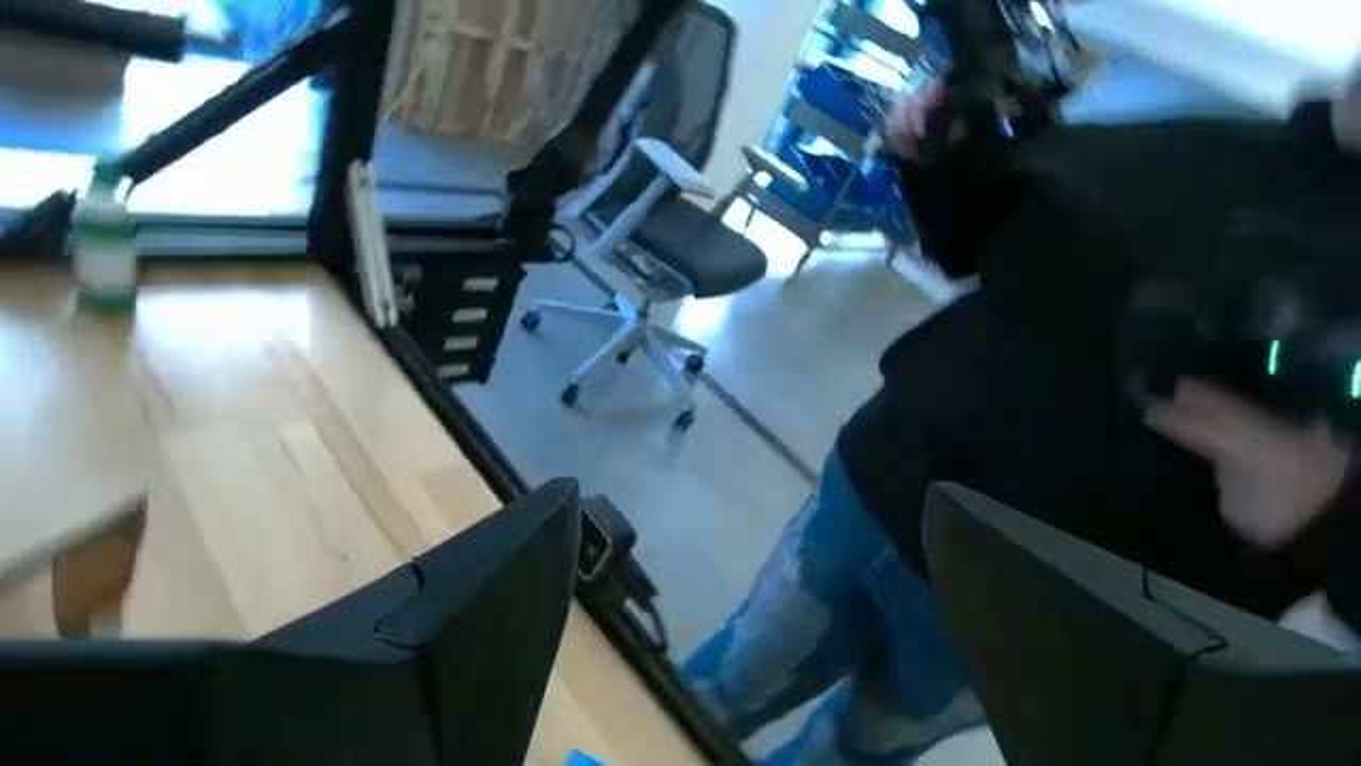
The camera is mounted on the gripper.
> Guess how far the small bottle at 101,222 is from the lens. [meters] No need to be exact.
0.49m.
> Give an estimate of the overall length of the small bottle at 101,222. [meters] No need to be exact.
0.11m.
